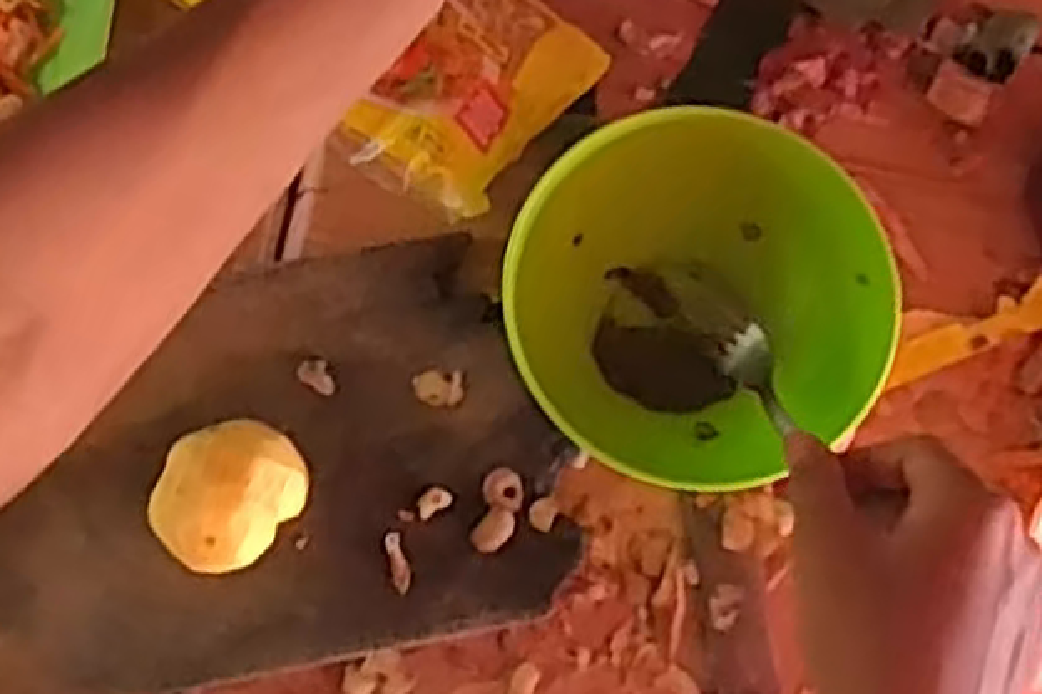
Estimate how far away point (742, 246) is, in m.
0.487
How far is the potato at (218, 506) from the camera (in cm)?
50.6
